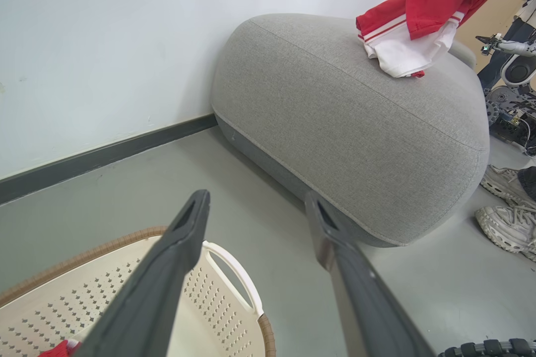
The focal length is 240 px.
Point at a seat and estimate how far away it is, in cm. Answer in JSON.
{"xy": [343, 124], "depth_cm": 40.4}
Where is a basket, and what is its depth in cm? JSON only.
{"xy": [234, 263], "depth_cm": 29.0}
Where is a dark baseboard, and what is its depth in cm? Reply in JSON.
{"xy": [61, 168], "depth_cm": 43.4}
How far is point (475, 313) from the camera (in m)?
0.532
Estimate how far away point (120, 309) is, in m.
0.058
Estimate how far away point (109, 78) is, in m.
0.405
